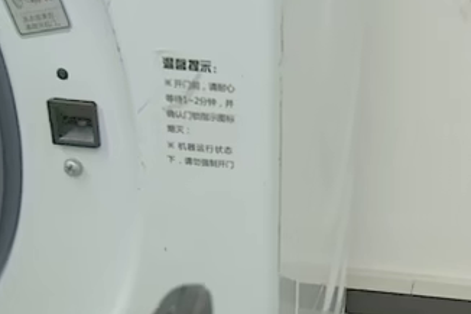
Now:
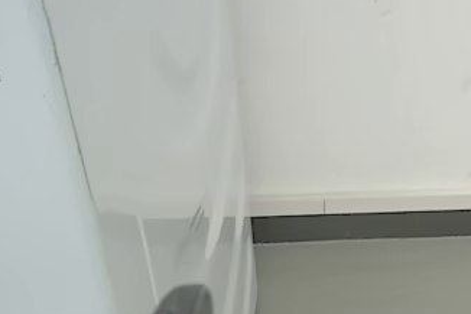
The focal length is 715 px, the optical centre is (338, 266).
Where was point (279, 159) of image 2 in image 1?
[380, 240]
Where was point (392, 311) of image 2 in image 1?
out of view
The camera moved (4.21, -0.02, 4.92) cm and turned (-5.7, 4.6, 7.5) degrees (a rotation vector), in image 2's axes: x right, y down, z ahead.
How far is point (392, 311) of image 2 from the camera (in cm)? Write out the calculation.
Match in image 1: out of view, so can't triangulate
Depth by eye: about 89.3 cm
